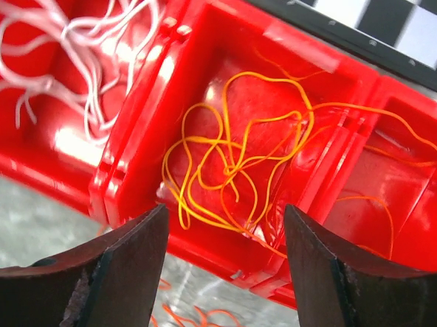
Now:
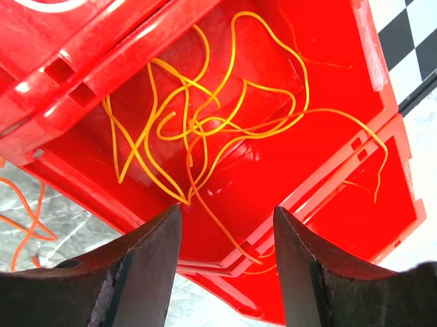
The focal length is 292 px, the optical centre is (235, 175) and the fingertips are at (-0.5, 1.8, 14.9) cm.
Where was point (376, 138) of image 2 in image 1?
[367, 108]
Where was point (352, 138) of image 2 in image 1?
[340, 120]
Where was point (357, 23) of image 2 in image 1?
[273, 40]
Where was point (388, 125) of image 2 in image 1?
[377, 91]
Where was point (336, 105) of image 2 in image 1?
[325, 100]
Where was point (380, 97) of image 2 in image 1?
[344, 74]
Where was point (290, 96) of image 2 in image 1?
[297, 113]
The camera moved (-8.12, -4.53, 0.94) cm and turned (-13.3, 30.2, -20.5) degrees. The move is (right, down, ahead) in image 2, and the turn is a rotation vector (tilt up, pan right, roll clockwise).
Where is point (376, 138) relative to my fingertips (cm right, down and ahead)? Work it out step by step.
Match in image 1: (367, 108)
Lens distortion: small
Corrected for the turn = (367, 108) rotated by (13.3, -30.2, 20.5) degrees = (237, 66)
Disparity in x = 237 − 376 = -139 px
Pixels from centre = 237 − 235 = 2 px
Depth = (focal length × move right − pixels from centre × move ahead) / disparity = (292 × (-8.12) − 2 × 0.94) / (-139) = (-2371.04 − 1.88) / (-139) = -2372.92 / (-139) = 17.1 cm
Right of the camera = (x − centre x) × depth / focal length = (376 − 235) × 17.1 / 292 = 8.3 cm
Down from the camera = (y − centre y) × depth / focal length = (138 − 175) × 17.1 / 292 = -2.2 cm
Offset = (right, down, depth) − fingertips = (8.3, -2.2, 17.1) − (-0.5, 1.8, 14.9) = (8.8, -4.0, 2.2) cm
Between the fingers? no
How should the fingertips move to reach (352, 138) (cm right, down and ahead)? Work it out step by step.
Match in image 1: (340, 120)
Lens distortion: small
Corrected for the turn = (340, 120) rotated by (13.3, -30.2, 20.5) degrees = (210, 65)
Disparity in x = 210 − 352 = -142 px
Pixels from centre = 210 − 235 = -25 px
Depth = (focal length × move right − pixels from centre × move ahead) / disparity = (292 × (-8.12) − (-25) × 0.94) / (-142) = (-2371.04 − (-23.5)) / (-142) = -2347.54 / (-142) = 16.5 cm
Right of the camera = (x − centre x) × depth / focal length = (352 − 235) × 16.5 / 292 = 6.6 cm
Down from the camera = (y − centre y) × depth / focal length = (138 − 175) × 16.5 / 292 = -2.1 cm
Offset = (right, down, depth) − fingertips = (6.6, -2.1, 16.5) − (-0.5, 1.8, 14.9) = (7.1, -3.9, 1.6) cm
Between the fingers? no
